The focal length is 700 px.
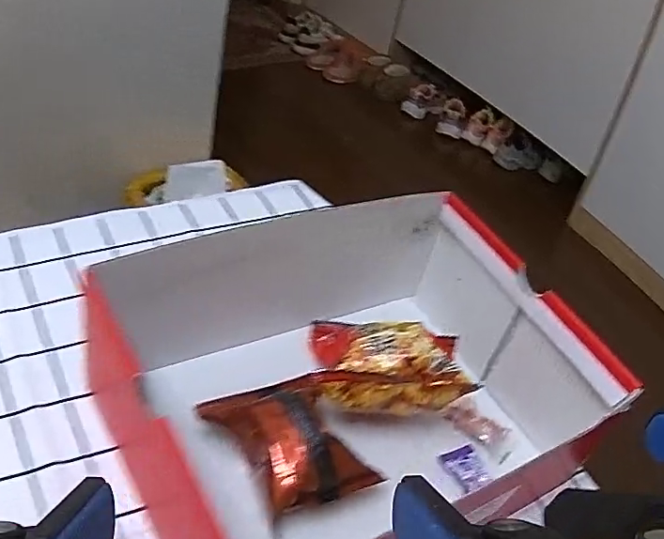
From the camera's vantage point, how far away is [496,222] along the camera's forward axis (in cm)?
213.9

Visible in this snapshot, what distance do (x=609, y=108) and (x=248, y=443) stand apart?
187.1 cm

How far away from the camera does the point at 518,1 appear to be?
6.931 ft

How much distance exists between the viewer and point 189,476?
29.7cm

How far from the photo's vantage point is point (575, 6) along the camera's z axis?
1.945 metres

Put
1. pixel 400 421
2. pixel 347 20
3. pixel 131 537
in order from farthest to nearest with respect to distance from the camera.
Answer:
pixel 347 20
pixel 400 421
pixel 131 537

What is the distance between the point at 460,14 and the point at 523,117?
433 mm

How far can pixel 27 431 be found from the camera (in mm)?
410

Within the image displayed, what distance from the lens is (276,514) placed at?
38.0 centimetres

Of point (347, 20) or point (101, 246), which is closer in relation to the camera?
point (101, 246)

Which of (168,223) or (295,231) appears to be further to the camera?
(168,223)

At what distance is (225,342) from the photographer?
49.3 centimetres

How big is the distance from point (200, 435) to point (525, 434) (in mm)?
236

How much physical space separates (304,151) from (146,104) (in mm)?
946

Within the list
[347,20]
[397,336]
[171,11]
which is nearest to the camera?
[397,336]

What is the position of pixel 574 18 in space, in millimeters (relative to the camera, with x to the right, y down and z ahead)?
(747, -767, 1960)

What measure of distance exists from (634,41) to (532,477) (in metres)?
1.804

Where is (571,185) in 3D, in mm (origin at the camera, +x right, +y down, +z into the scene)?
(829, -297, 2324)

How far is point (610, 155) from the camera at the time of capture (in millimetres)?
1995

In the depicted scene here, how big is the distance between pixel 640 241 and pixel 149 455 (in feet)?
6.362

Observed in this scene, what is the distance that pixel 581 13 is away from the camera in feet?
6.335

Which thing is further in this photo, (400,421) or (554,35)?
(554,35)

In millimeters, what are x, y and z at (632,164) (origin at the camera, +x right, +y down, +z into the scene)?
(893, -319, 1937)
